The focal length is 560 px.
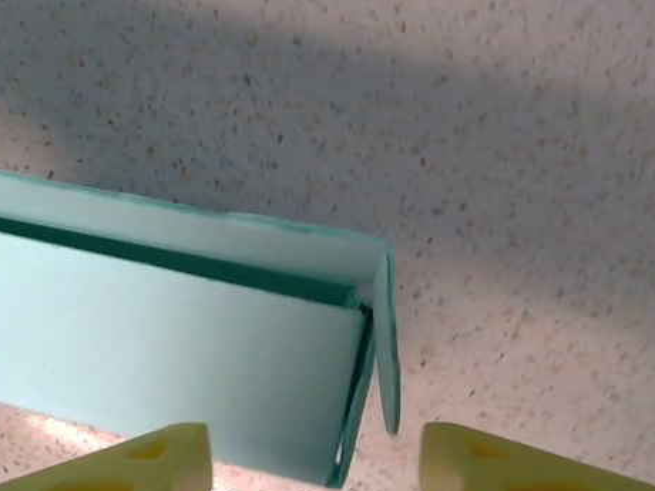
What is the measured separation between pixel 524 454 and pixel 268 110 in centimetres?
18.7

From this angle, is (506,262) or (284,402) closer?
(284,402)

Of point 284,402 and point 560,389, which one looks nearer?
point 284,402

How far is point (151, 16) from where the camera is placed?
0.795ft

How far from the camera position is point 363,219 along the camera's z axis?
0.229 m

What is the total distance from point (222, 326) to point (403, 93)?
0.145 m

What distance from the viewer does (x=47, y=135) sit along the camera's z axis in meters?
0.243

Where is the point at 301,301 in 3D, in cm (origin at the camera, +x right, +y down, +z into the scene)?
(-0.6, 1.2, 12.3)

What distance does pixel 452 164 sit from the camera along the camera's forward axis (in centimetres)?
22.8

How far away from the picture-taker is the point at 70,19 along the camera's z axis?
245 millimetres

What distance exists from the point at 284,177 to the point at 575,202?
0.117m

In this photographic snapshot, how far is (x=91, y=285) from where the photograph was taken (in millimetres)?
126

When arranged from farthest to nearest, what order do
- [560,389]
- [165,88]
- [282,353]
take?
[165,88], [560,389], [282,353]

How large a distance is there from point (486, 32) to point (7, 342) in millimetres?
206

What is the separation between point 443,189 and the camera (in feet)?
0.746

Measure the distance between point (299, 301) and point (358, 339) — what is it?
15 mm

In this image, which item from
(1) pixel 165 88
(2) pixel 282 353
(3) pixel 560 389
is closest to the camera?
(2) pixel 282 353

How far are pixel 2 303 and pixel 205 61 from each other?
0.482 feet

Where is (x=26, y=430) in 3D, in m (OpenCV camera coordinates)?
(-0.130, 0.080, 0.235)

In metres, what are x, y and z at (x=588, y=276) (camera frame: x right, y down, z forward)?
(0.102, 0.012, 0.221)

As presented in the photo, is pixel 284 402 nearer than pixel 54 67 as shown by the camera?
Yes

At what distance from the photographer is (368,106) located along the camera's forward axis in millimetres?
232

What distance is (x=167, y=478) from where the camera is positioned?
2.74 inches
